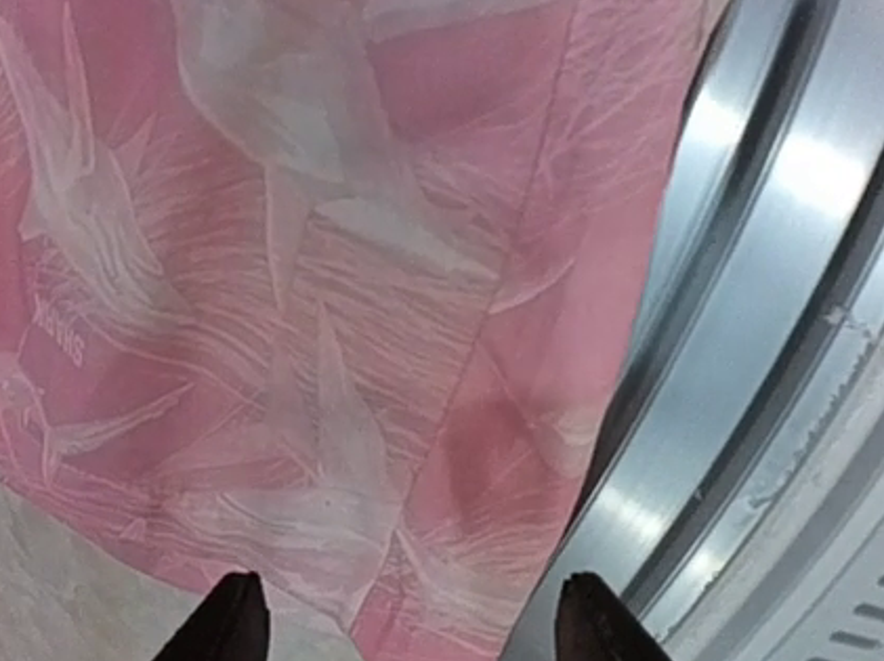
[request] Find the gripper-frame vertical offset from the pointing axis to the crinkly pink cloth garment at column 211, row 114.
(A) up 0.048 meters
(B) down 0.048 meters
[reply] (A)
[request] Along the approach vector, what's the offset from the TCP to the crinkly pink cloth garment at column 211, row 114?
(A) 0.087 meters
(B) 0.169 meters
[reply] (A)
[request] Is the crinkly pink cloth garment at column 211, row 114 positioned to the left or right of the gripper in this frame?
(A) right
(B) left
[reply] (B)
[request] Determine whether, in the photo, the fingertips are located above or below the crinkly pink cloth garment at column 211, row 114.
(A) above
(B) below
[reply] (B)
